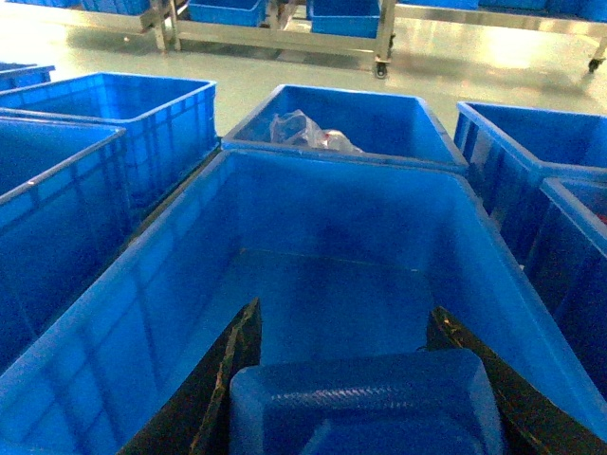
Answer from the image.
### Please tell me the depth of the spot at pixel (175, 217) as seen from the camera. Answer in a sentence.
The spot at pixel (175, 217) is at a depth of 35.7 cm.

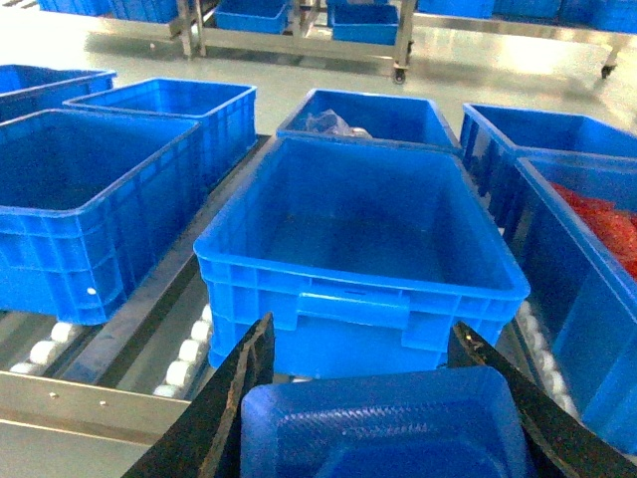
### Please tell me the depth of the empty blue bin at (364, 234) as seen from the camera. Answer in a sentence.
The empty blue bin at (364, 234) is at a depth of 75.4 cm.

